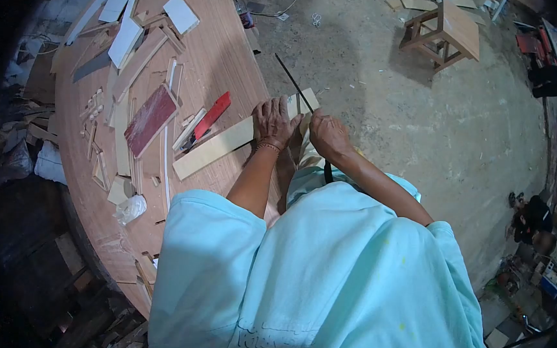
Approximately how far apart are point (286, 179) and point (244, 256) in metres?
0.308

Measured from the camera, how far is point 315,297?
0.437 feet

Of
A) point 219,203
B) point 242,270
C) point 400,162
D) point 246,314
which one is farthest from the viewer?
point 400,162

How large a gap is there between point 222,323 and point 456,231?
2.155m

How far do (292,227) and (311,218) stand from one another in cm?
2.5

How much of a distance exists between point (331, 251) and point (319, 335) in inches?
3.22

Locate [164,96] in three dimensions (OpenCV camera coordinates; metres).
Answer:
(-0.305, -0.203, 0.435)

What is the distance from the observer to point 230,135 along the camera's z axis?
18.12 inches

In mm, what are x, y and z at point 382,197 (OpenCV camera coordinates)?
(163, 38, 283)

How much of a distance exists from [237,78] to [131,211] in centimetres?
49.1

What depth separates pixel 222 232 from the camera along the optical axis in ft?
0.660

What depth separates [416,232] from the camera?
207 millimetres

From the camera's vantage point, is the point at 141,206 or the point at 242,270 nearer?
the point at 242,270

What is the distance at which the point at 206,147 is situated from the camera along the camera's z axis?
0.472m

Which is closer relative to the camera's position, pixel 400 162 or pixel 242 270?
pixel 242 270

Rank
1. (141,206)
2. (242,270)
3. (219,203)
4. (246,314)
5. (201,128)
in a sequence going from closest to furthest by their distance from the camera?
1. (246,314)
2. (242,270)
3. (219,203)
4. (201,128)
5. (141,206)

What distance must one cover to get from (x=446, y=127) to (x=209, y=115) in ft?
5.144

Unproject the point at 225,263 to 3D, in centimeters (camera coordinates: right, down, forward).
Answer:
(-5.2, 8.6, 17.2)

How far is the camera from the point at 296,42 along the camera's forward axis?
1052mm

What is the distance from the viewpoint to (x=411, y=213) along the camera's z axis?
0.264 m

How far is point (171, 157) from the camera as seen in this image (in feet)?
1.639

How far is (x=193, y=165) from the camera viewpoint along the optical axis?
1.604 feet
